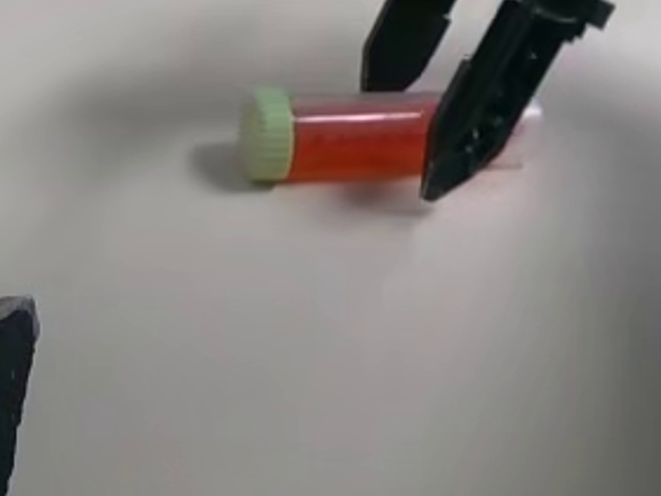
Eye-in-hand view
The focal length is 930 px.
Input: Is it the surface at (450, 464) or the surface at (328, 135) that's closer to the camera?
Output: The surface at (450, 464)
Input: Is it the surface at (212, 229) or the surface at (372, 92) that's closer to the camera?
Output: The surface at (212, 229)
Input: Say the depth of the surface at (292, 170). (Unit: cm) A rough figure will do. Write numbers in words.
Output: Thirty-three centimetres
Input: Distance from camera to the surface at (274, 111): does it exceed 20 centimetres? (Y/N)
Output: Y
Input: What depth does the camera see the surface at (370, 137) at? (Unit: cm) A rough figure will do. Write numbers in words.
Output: Thirty-four centimetres
